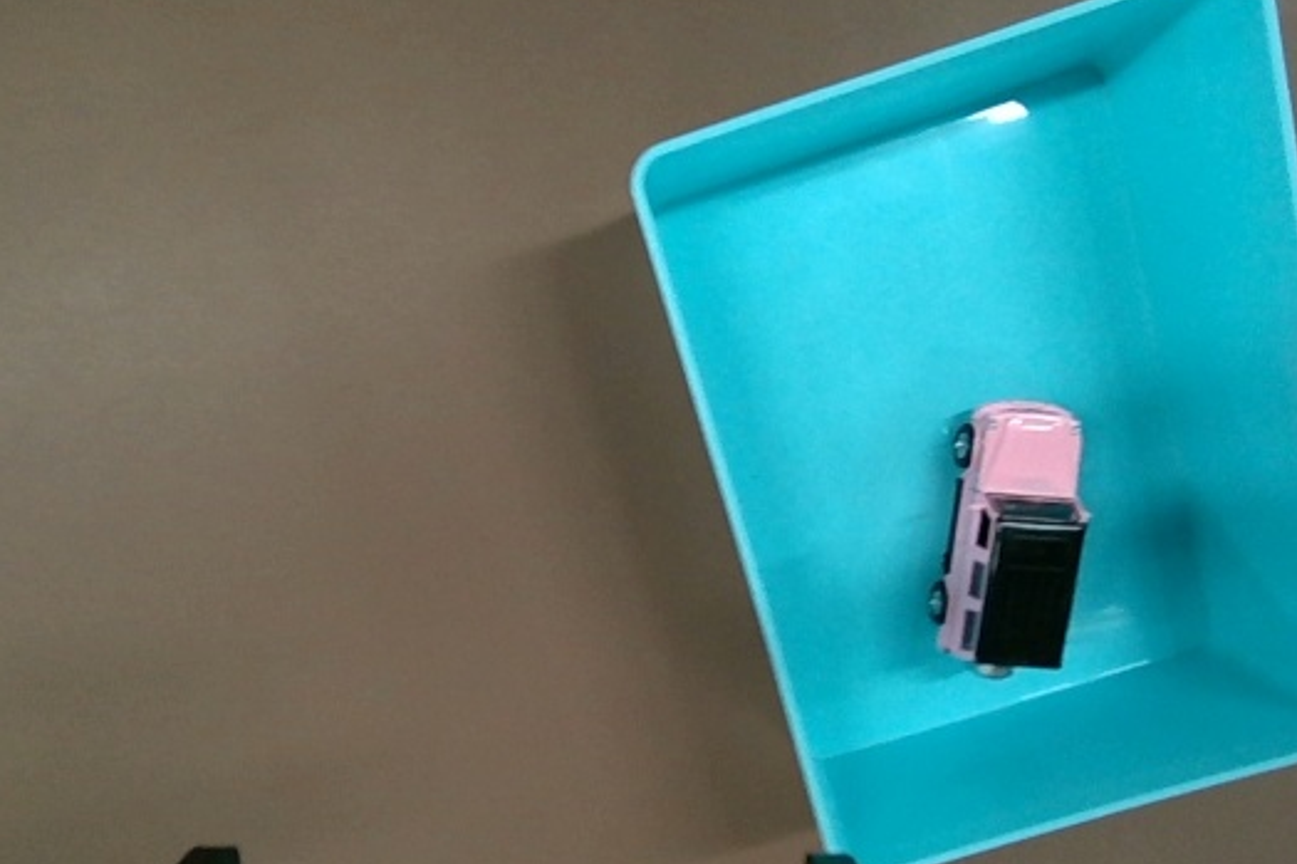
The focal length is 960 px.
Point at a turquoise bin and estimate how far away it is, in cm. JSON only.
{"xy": [1048, 206], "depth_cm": 45.6}
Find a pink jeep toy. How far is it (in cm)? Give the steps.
Position in the image: (1003, 595)
Opposite edges: (991, 675), (1032, 403)
Apparent size = √((1032 − 991)² + (675 − 403)²) = 275 px
Real size ≈ 13.0 cm
Depth = focal length × real size ÷ apparent size = 960 × 13.0 ÷ 275 = 45.4 cm
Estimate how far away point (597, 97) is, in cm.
44.6
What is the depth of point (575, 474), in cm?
48.1
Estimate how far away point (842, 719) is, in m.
0.510
